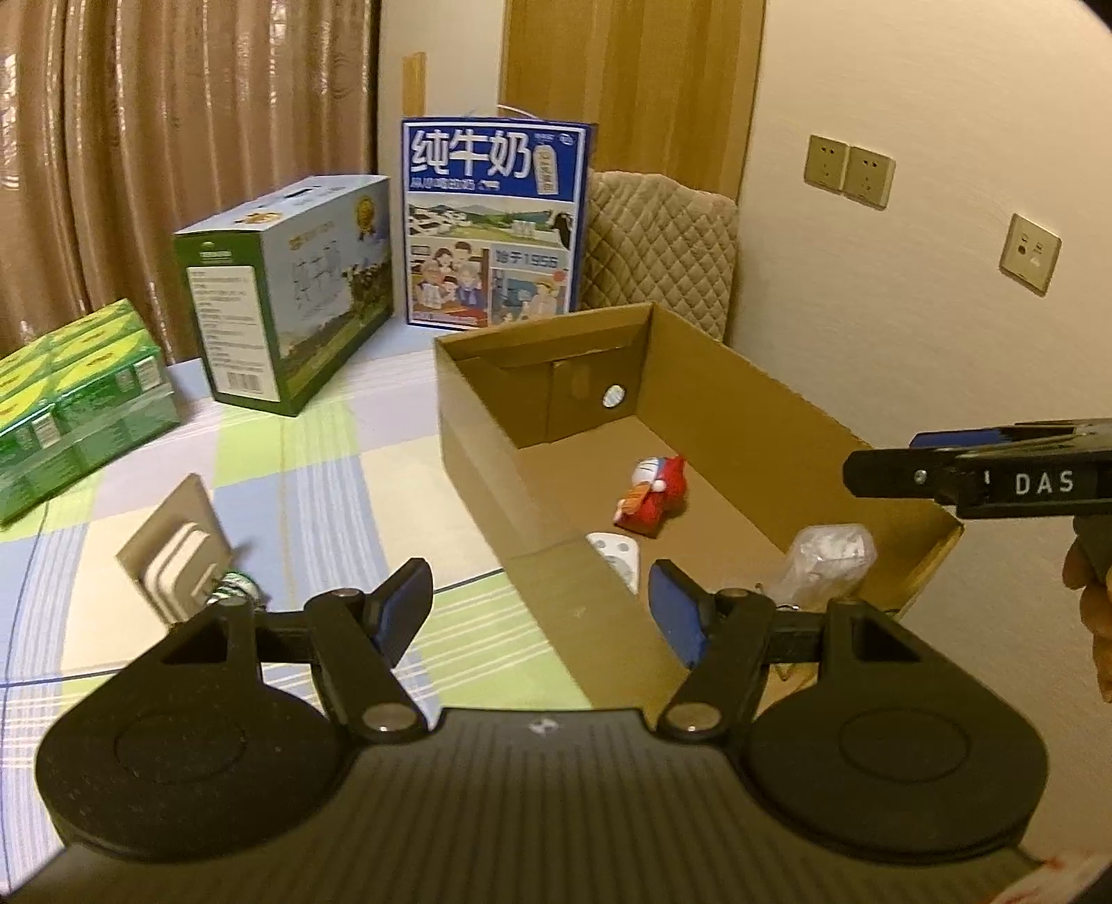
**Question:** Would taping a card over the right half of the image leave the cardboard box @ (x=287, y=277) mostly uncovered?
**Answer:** yes

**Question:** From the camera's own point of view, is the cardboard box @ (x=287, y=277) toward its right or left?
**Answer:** left

